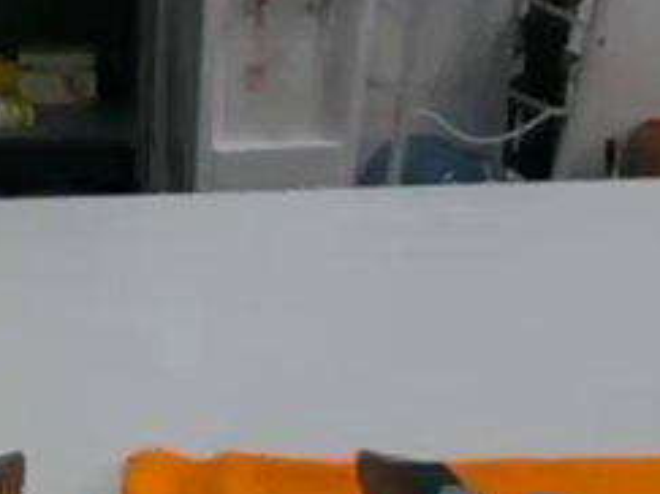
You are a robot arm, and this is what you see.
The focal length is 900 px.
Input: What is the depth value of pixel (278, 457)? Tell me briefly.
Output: Estimated at 33.8cm.
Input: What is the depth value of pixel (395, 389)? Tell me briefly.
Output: Estimated at 39.7cm.
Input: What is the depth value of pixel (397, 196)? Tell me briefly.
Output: Estimated at 58.2cm.
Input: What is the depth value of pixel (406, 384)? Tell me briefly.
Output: Estimated at 40.0cm.
